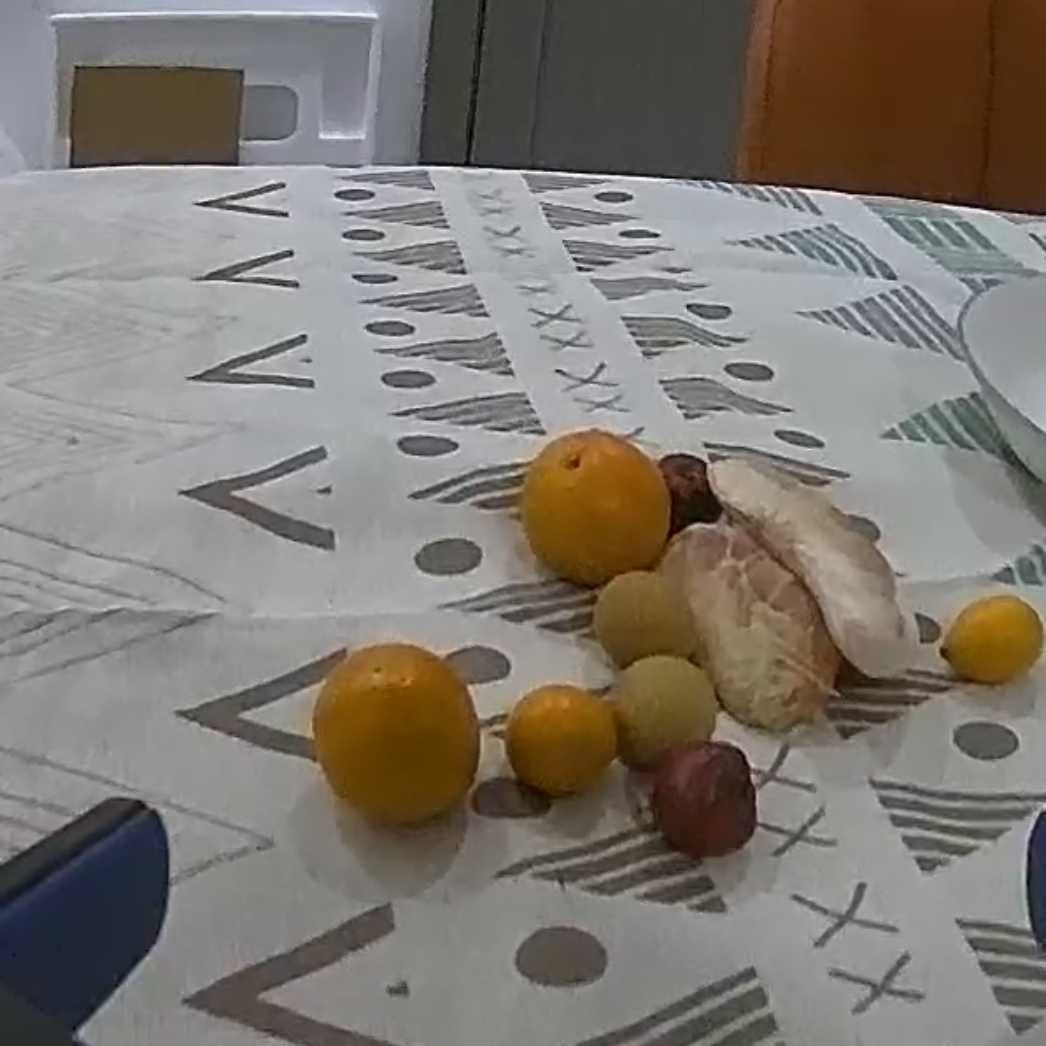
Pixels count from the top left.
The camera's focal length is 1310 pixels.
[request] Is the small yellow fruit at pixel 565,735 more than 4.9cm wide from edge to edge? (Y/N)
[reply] N.
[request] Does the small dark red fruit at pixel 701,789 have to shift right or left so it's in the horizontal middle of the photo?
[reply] Left.
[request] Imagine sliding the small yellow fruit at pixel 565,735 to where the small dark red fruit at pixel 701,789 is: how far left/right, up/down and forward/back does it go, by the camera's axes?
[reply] Right by 3.0cm, down by 1.0cm, back by 1.1cm.
